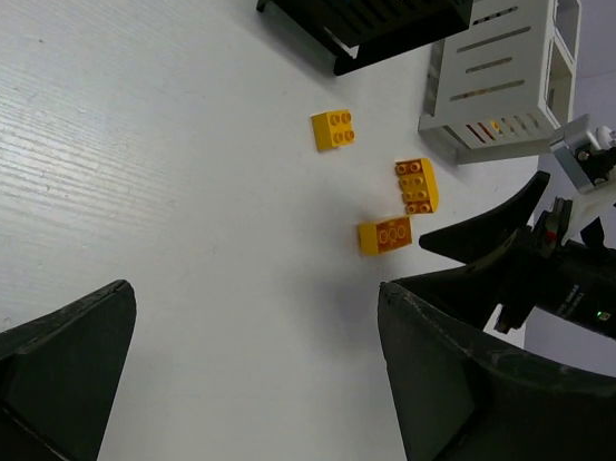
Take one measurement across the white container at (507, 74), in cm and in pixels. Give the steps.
Actual span ≈ 14.6 cm
Edges: (442, 59), (575, 72)
Span in pixels = √((575 − 442)² + (72 − 59)²) = 134 px
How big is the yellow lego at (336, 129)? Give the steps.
Actual span ≈ 3.6 cm
Edges: (314, 134), (351, 126)
Span in pixels = √((351 − 314)² + (134 − 126)²) = 38 px
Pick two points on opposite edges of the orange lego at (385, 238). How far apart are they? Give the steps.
Actual span ≈ 3.1 cm
Edges: (383, 222), (388, 252)
Span in pixels = √((388 − 383)² + (252 − 222)²) = 30 px
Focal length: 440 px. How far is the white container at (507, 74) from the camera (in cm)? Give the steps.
Depth = focal length × actual span ÷ span in pixels = 440 × 14.6 ÷ 134 = 47.9 cm
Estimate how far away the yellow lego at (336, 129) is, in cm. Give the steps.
Depth = focal length × actual span ÷ span in pixels = 440 × 3.6 ÷ 38 = 41.7 cm
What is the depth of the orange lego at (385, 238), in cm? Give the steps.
Depth = focal length × actual span ÷ span in pixels = 440 × 3.1 ÷ 30 = 45.5 cm
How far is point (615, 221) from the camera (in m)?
0.731
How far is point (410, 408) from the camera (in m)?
0.113
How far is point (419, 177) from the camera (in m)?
0.474
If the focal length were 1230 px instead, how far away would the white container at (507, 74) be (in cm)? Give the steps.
Depth = focal length × actual span ÷ span in pixels = 1230 × 14.6 ÷ 134 = 134.0 cm
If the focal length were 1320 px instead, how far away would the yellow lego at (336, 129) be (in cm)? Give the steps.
Depth = focal length × actual span ÷ span in pixels = 1320 × 3.6 ÷ 38 = 125.1 cm
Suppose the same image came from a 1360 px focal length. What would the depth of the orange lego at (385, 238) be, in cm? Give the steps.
Depth = focal length × actual span ÷ span in pixels = 1360 × 3.1 ÷ 30 = 140.5 cm
